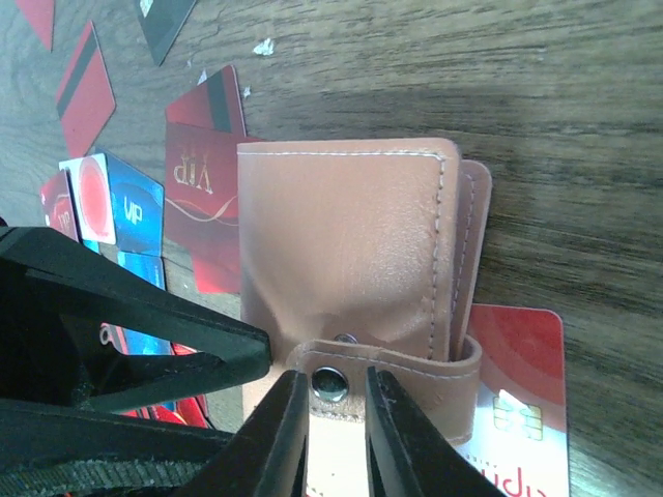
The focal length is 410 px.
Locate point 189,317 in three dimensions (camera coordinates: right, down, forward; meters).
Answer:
(-0.039, 0.019, 0.111)

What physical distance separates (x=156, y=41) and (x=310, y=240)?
136 millimetres

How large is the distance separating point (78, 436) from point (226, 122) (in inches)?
4.53

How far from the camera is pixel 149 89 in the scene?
0.190 m

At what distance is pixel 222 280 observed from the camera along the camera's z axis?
0.569ft

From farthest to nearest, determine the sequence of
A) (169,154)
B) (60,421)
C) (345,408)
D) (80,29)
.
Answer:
(80,29), (169,154), (345,408), (60,421)

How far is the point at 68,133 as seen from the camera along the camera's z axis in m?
0.270

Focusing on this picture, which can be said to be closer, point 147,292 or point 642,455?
point 642,455

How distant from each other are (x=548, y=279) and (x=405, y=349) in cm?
3.5

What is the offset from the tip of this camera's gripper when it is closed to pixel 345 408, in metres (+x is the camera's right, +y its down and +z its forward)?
(0.002, 0.006, 0.006)

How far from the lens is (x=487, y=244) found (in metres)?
0.096

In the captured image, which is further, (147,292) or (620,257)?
(147,292)

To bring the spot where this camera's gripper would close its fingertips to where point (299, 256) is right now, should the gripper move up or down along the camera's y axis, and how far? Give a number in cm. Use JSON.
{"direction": "up", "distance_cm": 3.2}

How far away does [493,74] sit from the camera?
89 millimetres

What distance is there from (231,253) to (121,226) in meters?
0.106

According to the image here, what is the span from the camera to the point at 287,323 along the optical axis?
0.387 feet

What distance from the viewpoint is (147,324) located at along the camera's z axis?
0.112 m

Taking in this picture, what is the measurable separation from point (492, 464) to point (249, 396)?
7.5cm

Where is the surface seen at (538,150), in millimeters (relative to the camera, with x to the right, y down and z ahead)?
(45, -21, 86)

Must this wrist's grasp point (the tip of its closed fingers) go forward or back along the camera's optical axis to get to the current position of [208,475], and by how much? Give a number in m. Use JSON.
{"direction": "back", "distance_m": 0.042}

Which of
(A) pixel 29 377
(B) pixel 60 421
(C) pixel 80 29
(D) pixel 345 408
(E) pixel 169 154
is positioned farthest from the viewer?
(C) pixel 80 29

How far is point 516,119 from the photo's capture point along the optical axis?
8.8 cm

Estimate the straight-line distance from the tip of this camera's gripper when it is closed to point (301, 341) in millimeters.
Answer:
23

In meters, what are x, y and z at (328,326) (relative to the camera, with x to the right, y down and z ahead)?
(0.000, 0.021, 0.107)

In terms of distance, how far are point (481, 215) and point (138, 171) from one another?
183 millimetres

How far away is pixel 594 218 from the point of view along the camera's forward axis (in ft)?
0.265

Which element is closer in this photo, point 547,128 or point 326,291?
point 547,128
